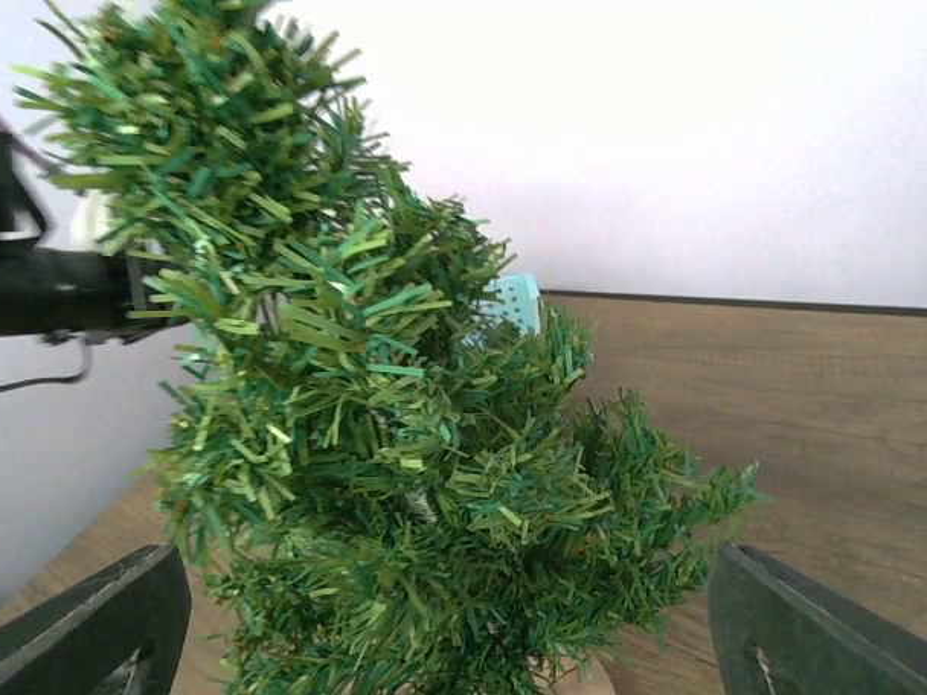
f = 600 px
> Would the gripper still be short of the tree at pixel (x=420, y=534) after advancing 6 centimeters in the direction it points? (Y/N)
Y
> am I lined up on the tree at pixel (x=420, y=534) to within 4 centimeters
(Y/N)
N
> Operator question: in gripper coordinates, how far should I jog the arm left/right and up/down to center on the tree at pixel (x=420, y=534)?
left by 0.9 centimeters and down by 7.4 centimeters
